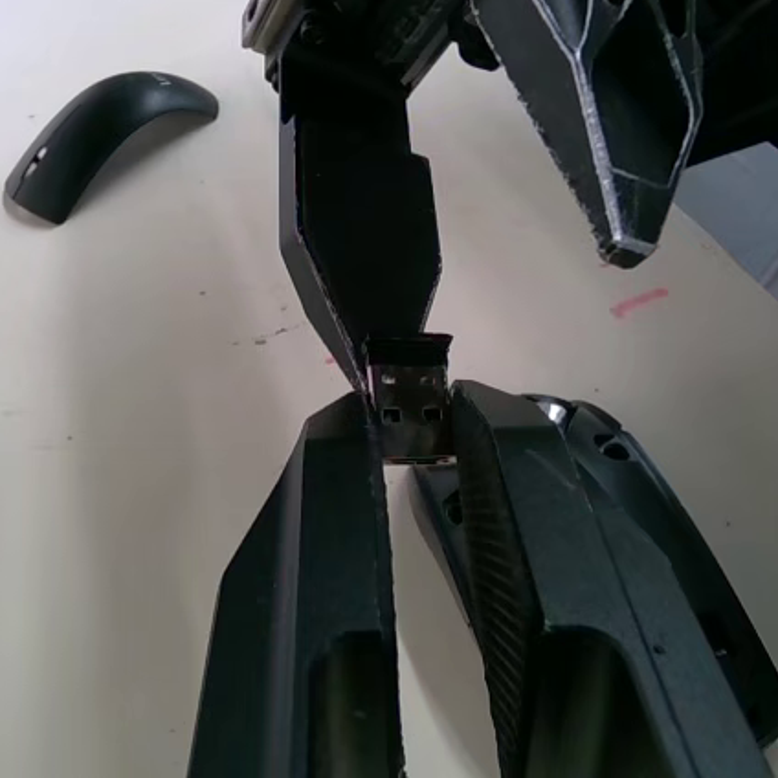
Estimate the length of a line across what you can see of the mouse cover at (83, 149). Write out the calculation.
Physical size ≈ 10.6 cm
Endpoints: (11, 199), (185, 79)
Size in the image = √((185 - 11)² + (199 - 79)²) = 211 px
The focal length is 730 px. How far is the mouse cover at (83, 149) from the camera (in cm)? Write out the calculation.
Depth = focal length × physical size / size in the image = 730 × 10.6 / 211 = 36.7 cm
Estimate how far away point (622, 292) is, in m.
0.241
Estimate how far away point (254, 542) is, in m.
0.071
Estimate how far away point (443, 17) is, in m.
0.127
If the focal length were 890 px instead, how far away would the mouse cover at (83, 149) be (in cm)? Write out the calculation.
Depth = focal length × physical size / size in the image = 890 × 10.6 / 211 = 44.7 cm
